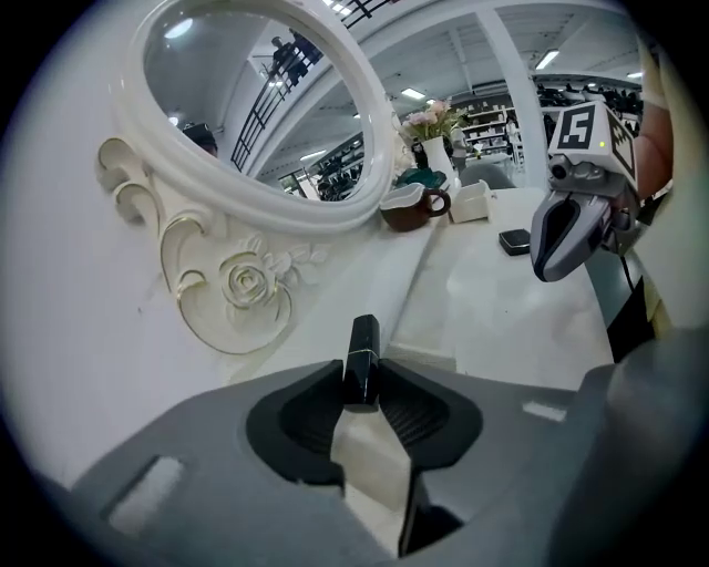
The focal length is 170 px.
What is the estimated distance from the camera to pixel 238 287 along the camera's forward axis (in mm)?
156

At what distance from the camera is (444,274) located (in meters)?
0.309

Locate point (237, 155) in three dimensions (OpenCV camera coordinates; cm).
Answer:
(-319.2, -329.8, 326.1)

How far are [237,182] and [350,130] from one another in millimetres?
4464

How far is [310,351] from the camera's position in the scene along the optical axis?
0.186 meters

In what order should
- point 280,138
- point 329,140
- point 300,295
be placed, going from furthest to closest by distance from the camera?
point 329,140, point 280,138, point 300,295

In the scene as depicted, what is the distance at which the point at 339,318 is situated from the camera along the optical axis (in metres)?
0.210

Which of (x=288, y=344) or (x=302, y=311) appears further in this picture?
(x=302, y=311)

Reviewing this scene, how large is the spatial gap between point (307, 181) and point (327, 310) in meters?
4.478

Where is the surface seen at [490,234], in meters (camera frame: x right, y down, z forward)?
(0.315, -0.107, 0.329)

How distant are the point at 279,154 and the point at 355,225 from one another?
14.517 ft

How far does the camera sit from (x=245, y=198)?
15.4cm

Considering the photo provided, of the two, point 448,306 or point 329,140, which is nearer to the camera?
point 448,306

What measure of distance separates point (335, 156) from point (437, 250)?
13.002ft

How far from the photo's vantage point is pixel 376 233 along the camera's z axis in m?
0.358

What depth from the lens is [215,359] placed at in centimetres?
14.9

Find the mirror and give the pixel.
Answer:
[267,110]

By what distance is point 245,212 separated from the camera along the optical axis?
15.8cm
